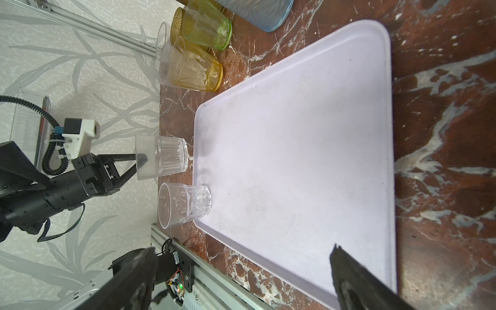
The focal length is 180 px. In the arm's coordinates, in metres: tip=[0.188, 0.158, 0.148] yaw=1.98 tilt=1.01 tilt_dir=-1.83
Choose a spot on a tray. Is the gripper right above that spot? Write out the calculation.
Tray: at (293, 151)
Going straight down, the gripper lands at: (343, 216)
Offset right in the image ≈ -0.057 m
Offset up in the image ≈ 0.069 m
Image right, in the arm's axes = (cos(yaw), sin(yaw)) = (cos(1.98), sin(1.98)) = (-0.398, 0.917)
Image up, in the arm's axes = (-sin(yaw), cos(yaw)) = (-0.917, -0.398)
Move = offset right · image right + offset up · image up = -0.057 · (-0.398, 0.917) + 0.069 · (-0.917, -0.398) = (-0.041, -0.080) m
Goal = tip + move = (0.188, 0.158) + (-0.041, -0.080) = (0.147, 0.078) m
Distance to move = √((-0.041)² + (-0.080)²) = 0.090 m
Lined up (within 0.02 m)? 0.090 ≥ 0.02, so no
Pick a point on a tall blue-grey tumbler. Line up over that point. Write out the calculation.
Tall blue-grey tumbler: at (266, 13)
Going straight down, the gripper lands at: (343, 216)
Offset right in the image ≈ -0.074 m
Offset up in the image ≈ 0.247 m
Image right, in the arm's axes = (cos(yaw), sin(yaw)) = (cos(1.98), sin(1.98)) = (-0.398, 0.917)
Image up, in the arm's axes = (-sin(yaw), cos(yaw)) = (-0.917, -0.398)
Move = offset right · image right + offset up · image up = -0.074 · (-0.398, 0.917) + 0.247 · (-0.917, -0.398) = (-0.197, -0.166) m
Goal = tip + move = (0.188, 0.158) + (-0.197, -0.166) = (-0.009, -0.008) m
Distance to move = √((-0.197)² + (-0.166)²) = 0.258 m
Already lined up (within 0.02 m)? 0.258 ≥ 0.02, so no
